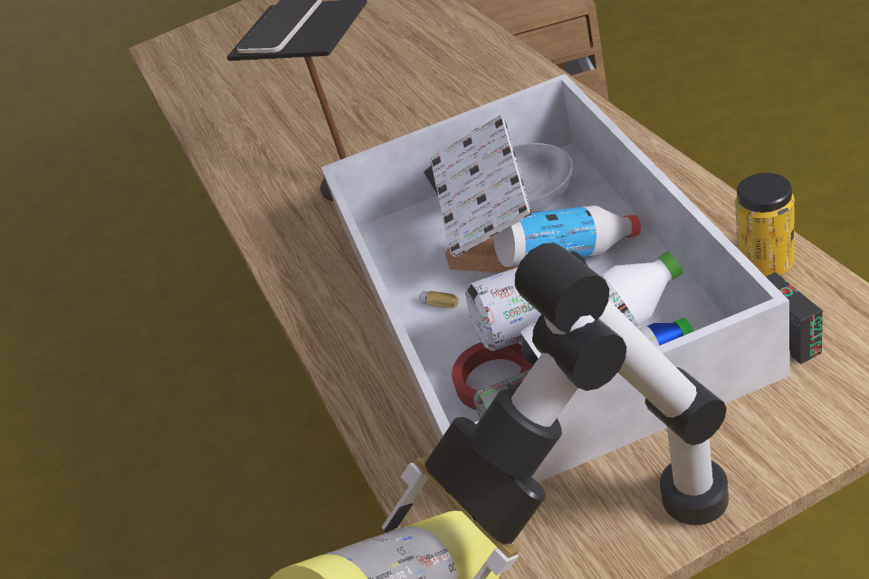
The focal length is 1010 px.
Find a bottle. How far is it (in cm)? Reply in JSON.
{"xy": [405, 554], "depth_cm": 83.3}
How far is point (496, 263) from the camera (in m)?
1.40
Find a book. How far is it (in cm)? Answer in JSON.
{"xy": [479, 186], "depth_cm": 134.9}
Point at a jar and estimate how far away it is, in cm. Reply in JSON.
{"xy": [766, 222], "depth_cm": 122.0}
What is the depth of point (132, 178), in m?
3.20
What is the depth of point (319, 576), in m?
0.75
